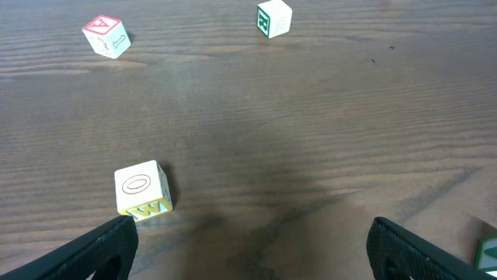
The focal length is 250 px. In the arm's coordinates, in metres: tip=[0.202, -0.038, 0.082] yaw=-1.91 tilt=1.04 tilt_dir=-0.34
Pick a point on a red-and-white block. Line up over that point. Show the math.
Red-and-white block: at (104, 31)
Where the gripper would land: (246, 264)
Gap right in the picture ~ -0.153 m
Gap up in the picture ~ 0.212 m
Picture right, in the arm's axes = (cos(yaw), sin(yaw)) = (cos(-1.91), sin(-1.91)) = (-0.333, -0.943)
Picture up, in the arm's axes = (-sin(yaw), cos(yaw)) = (0.943, -0.333)
Move = gap right * picture right + gap up * picture up = -0.153 * (-0.333, -0.943) + 0.212 * (0.943, -0.333) = (0.251, 0.074) m
New position = tip + move = (0.202, -0.038) + (0.251, 0.074) = (0.453, 0.036) m
Distance to move = sqrt(0.251**2 + 0.074**2) = 0.262 m
Lined up to begin with (within 0.02 m)? 0.262 >= 0.02, so no
